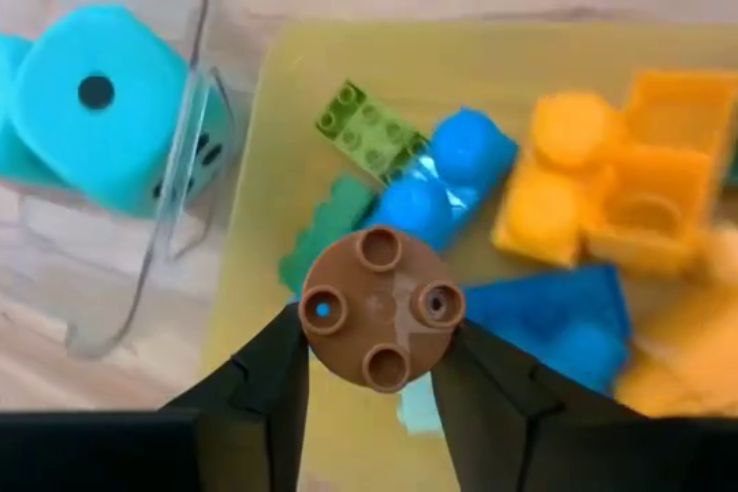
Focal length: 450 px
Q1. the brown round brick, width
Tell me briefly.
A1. Roughly 0.031 metres.

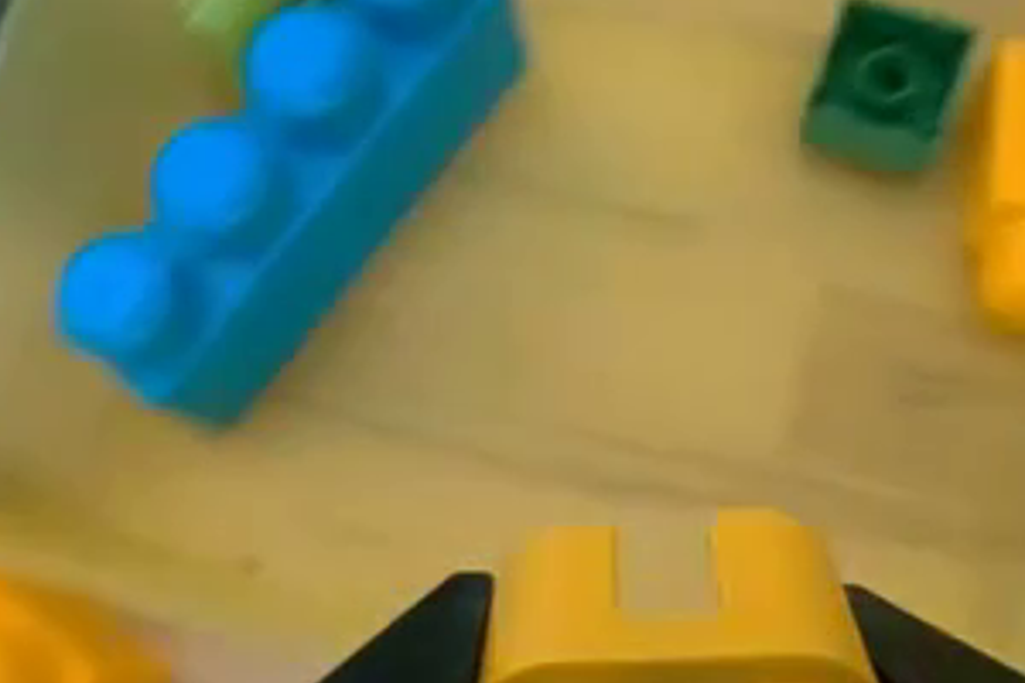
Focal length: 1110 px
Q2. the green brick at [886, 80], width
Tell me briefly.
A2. Roughly 0.032 metres.

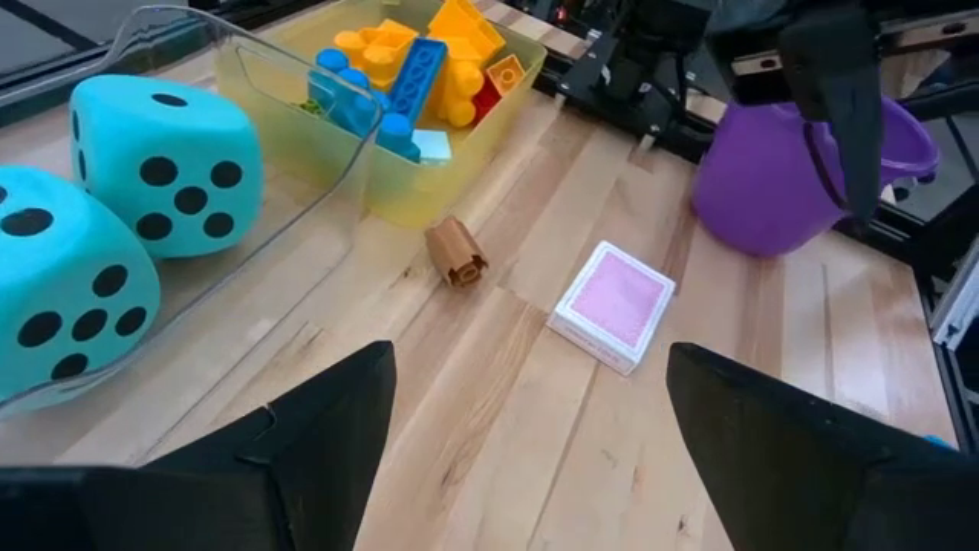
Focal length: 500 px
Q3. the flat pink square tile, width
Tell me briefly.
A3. Roughly 0.066 metres.

